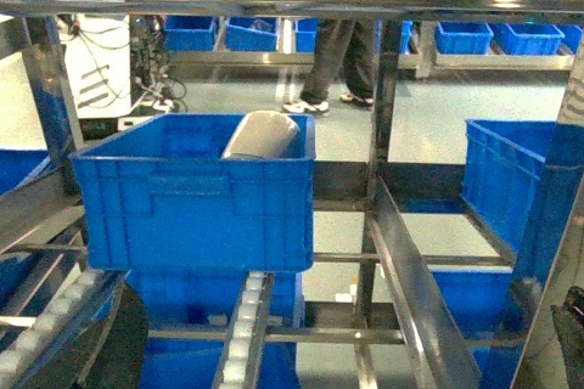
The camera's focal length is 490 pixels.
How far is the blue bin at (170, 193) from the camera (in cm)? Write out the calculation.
Actual span: about 30.2 cm
Endpoints: (83, 193), (312, 193)
Span in the image = 312 - 83 = 229 px
Distance from the camera = focal length * actual span / span in the image = 490 * 30.2 / 229 = 64.6 cm
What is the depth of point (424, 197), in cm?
105.2
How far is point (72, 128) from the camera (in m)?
0.98
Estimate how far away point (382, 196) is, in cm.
94.6
